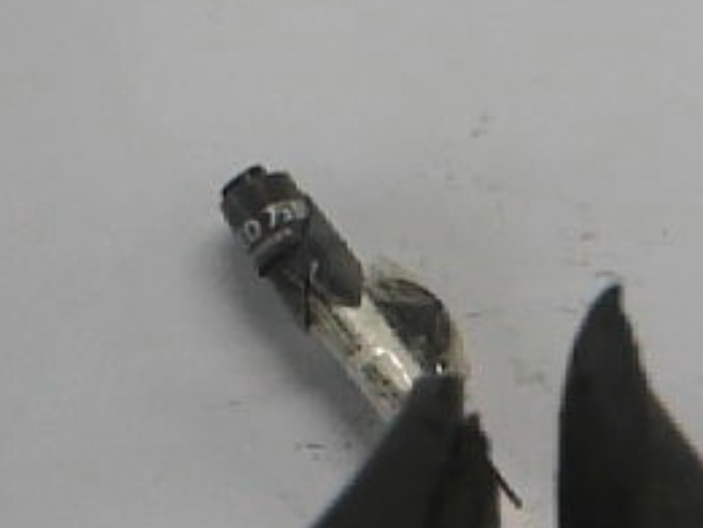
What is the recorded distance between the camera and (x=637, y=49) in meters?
0.332

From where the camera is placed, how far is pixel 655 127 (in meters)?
0.333

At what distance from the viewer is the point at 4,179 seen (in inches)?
14.59

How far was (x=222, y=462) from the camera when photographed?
0.366 meters

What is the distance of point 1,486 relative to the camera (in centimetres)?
37.8

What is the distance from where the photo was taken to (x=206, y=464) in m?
0.367

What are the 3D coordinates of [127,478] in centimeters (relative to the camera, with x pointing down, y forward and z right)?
(5.7, 37.2, -5.9)

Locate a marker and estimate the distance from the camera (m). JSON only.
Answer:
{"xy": [329, 294], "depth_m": 0.328}

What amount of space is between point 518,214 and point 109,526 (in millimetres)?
138

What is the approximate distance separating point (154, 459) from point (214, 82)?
102 millimetres

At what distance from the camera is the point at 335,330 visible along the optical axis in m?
0.330

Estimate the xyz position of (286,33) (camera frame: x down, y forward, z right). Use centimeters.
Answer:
(-6.1, 35.1, -1.7)

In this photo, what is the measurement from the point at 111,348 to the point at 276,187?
7.3 cm

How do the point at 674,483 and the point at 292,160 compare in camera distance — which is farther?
the point at 292,160

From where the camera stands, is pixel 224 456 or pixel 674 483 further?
pixel 224 456

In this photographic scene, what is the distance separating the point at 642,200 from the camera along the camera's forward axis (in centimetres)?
33.6

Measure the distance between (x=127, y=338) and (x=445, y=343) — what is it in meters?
0.087

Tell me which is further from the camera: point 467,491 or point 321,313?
point 321,313
